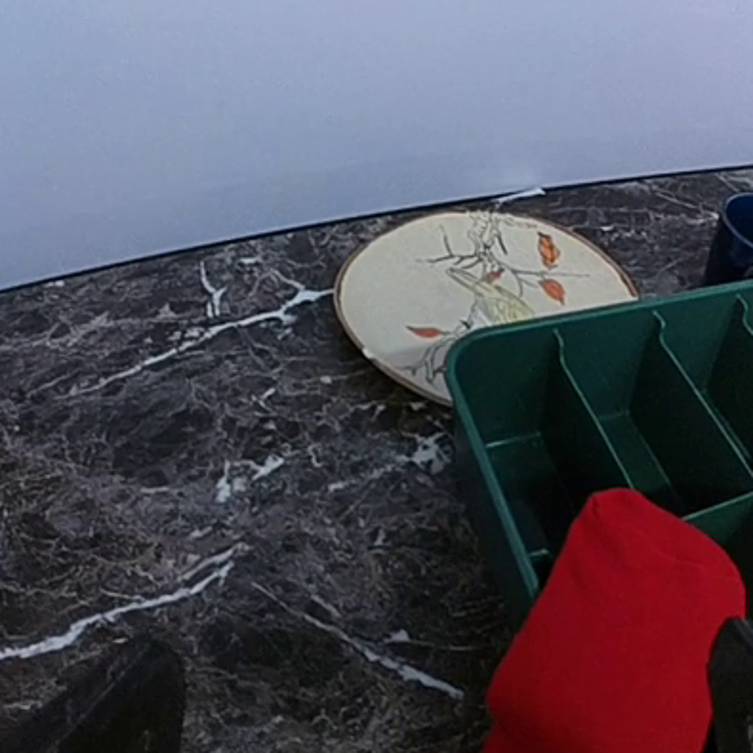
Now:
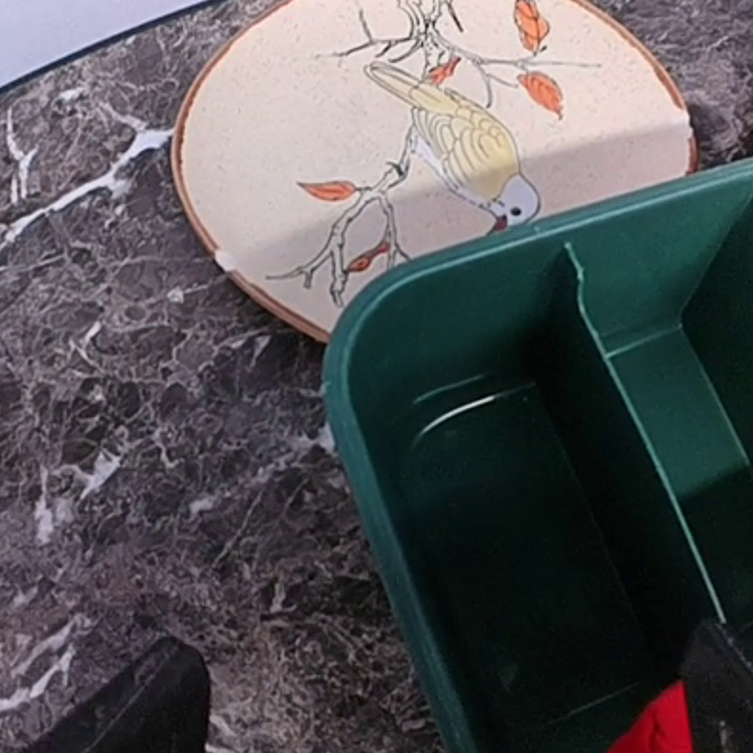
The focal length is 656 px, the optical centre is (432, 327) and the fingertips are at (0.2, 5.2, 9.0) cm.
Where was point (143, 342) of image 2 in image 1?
[304, 401]
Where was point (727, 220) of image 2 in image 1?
[641, 333]
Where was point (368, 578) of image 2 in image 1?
[438, 530]
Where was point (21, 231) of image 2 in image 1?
[216, 333]
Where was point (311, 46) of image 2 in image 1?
[415, 254]
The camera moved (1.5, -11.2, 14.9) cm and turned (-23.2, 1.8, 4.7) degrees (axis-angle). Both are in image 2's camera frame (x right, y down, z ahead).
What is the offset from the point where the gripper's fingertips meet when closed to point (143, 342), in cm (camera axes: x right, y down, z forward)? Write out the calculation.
In image 1: (304, 401)
Lens distortion: large, but it has little effect on this depth
With the camera's turn undone = (304, 401) rotated by (23.2, -1.8, -4.7) degrees = (273, 141)
Disparity in y = 141 - 342 = -201 px
Pixels from centre = 141 - 327 = -186 px
Depth = (focal length * move down - pixels from centre * move ahead) / disparity = (656 * (-11.2) - (-186) * 14.9) / (-201) = (-7347.2 - (-2771.4)) / (-201) = -4575.8 / (-201) = 22.8 cm
Right of the camera ~ -10.7 cm
Down from the camera ~ 0.6 cm
From the fingertips = (right, down, depth) - fingertips = (-10.7, 0.6, 22.8) - (0.2, 5.2, 9.0) = (-10.9, -4.6, 13.8) cm
Would closing now pinch that exact spot? no
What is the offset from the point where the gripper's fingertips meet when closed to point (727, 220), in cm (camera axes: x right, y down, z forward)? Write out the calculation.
In image 1: (641, 333)
Lens distortion: large, but it has little effect on this depth
With the camera's turn undone = (641, 333) rotated by (23.2, -1.8, -4.7) degrees = (624, 36)
Disparity in y = 36 - 220 = -184 px
Pixels from centre = 36 - 327 = -291 px
Depth = (focal length * move down - pixels from centre * move ahead) / disparity = (656 * (-11.2) - (-291) * 14.9) / (-184) = (-7347.2 - (-4335.9)) / (-184) = -3011.3 / (-184) = 16.4 cm
Right of the camera ~ 8.0 cm
Down from the camera ~ -2.9 cm
From the fingertips = (right, down, depth) - fingertips = (8.0, -2.9, 16.4) - (0.2, 5.2, 9.0) = (7.8, -8.1, 7.4) cm
Would closing now pinch that exact spot? no
